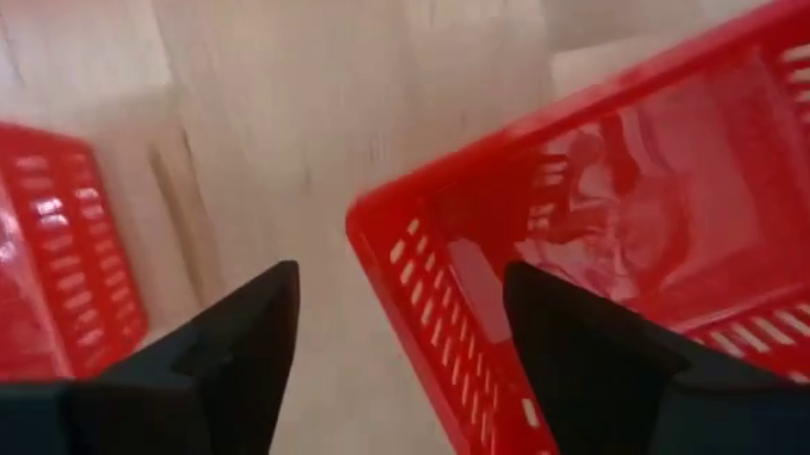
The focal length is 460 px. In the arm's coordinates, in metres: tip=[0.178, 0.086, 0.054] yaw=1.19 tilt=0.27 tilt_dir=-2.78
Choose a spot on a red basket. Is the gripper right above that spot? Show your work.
Red basket: at (640, 188)
Spot straight below the gripper: (425, 233)
Offset right in the image ≈ 0.074 m
Offset up in the image ≈ 0.016 m
Image right, in the arm's axes = (cos(yaw), sin(yaw)) = (cos(1.19), sin(1.19)) = (0.372, 0.928)
Image up, in the arm's axes = (-sin(yaw), cos(yaw)) = (-0.928, 0.372)
Move = offset right × image right + offset up × image up = 0.074 × (0.372, 0.928) + 0.016 × (-0.928, 0.372) = (0.013, 0.075) m
New position = tip + move = (0.178, 0.086) + (0.013, 0.075) = (0.191, 0.161) m
Length of the move = √(0.013² + 0.075²) = 0.076 m
Lined up (within 0.02 m)? 0.076 ≥ 0.02, so no
